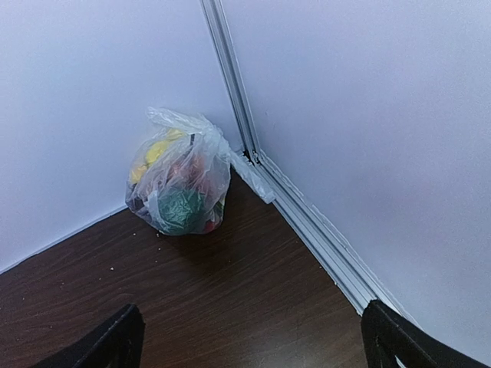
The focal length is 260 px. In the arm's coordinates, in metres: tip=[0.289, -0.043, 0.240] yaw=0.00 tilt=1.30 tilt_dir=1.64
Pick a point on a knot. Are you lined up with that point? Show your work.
Knot: pixel (203, 133)
Spot straight below the gripper: below the image
Offset right in the image: about -0.106 m
Offset up in the image: about 0.361 m
Image right, in the arm's axes = (cos(yaw), sin(yaw)) = (cos(0.00), sin(0.00)) = (1.000, 0.000)
Image up, in the arm's axes = (-sin(yaw), cos(yaw)) = (0.000, 1.000)
Move = offset right * image right + offset up * image up = -0.106 * (1.000, 0.000) + 0.361 * (0.000, 1.000) = (-0.106, 0.361) m
Goal = tip + move = (0.289, -0.043) + (-0.106, 0.361) = (0.183, 0.318) m
Length of the move = sqrt((-0.106)^2 + 0.361^2) = 0.376 m
Lined up (within 0.02 m)? 0.376 >= 0.02, so no
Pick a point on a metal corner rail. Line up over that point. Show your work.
Metal corner rail: pixel (307, 222)
Spot straight below the gripper: below the image
Offset right in the image: about 0.037 m
Offset up in the image: about 0.241 m
Image right, in the arm's axes = (cos(yaw), sin(yaw)) = (cos(0.00), sin(0.00)) = (1.000, 0.000)
Image up, in the arm's axes = (-sin(yaw), cos(yaw)) = (0.000, 1.000)
Move = offset right * image right + offset up * image up = 0.037 * (1.000, 0.000) + 0.241 * (0.000, 1.000) = (0.037, 0.241) m
Goal = tip + move = (0.289, -0.043) + (0.037, 0.241) = (0.326, 0.198) m
Length of the move = sqrt(0.037^2 + 0.241^2) = 0.244 m
Lined up already (within 0.02 m)? 0.244 >= 0.02, so no
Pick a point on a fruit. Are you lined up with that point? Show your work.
Fruit: pixel (181, 207)
Spot straight below the gripper: below the image
Offset right in the image: about -0.126 m
Offset up in the image: about 0.209 m
Image right, in the arm's axes = (cos(yaw), sin(yaw)) = (cos(0.00), sin(0.00)) = (1.000, 0.000)
Image up, in the arm's axes = (-sin(yaw), cos(yaw)) = (0.000, 1.000)
Move = offset right * image right + offset up * image up = -0.126 * (1.000, 0.000) + 0.209 * (0.000, 1.000) = (-0.126, 0.209) m
Goal = tip + move = (0.289, -0.043) + (-0.126, 0.209) = (0.163, 0.166) m
Length of the move = sqrt((-0.126)^2 + 0.209^2) = 0.244 m
Lined up (within 0.02 m)? 0.244 >= 0.02, so no
